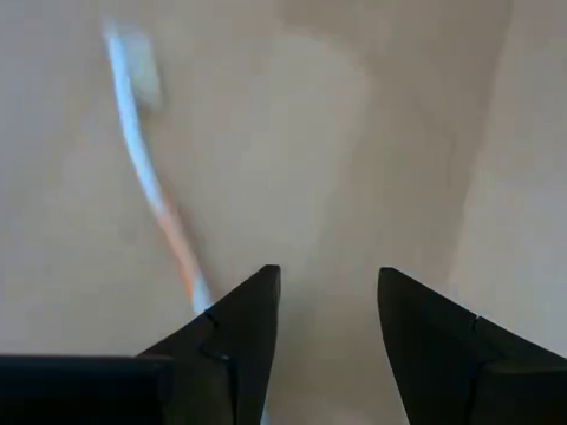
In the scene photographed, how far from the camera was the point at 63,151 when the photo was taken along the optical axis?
0.444 feet

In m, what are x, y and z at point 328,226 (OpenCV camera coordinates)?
(0.016, 0.005, 0.132)

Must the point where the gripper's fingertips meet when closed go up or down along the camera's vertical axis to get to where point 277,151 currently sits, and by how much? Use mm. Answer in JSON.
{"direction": "up", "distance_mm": 42}

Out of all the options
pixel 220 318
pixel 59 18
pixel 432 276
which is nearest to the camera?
pixel 220 318

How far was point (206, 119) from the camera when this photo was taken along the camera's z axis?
142 millimetres

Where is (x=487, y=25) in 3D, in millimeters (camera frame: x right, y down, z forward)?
(88, -81, 162)

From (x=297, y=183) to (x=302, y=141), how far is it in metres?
0.017

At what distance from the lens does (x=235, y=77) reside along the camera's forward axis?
0.485ft

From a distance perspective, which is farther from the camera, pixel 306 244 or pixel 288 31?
pixel 288 31

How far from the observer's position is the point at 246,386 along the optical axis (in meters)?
0.068

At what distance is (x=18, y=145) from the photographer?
0.443 ft

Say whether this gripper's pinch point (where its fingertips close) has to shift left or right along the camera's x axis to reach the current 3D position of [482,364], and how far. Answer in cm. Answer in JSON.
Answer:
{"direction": "right", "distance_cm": 1.7}

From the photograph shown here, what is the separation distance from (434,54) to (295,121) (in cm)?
6.6

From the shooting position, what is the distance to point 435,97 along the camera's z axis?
0.150 meters

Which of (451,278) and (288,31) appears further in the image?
(288,31)

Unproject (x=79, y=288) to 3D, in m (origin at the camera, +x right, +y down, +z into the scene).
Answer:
(-0.065, 0.024, 0.122)

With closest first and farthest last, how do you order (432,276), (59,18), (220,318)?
(220,318) → (432,276) → (59,18)

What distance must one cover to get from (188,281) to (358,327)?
0.057 metres

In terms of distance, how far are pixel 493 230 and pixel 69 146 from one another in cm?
15.4

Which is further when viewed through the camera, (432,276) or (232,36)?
(232,36)

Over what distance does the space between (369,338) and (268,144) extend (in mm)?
75

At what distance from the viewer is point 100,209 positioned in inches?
5.11

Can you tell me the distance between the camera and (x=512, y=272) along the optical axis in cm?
13.1

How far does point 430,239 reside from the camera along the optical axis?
0.133 metres

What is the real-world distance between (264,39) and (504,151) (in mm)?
104

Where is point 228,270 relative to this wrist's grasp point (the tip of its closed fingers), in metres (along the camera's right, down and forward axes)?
(-0.030, -0.001, 0.017)

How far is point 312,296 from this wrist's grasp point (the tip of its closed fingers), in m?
0.018
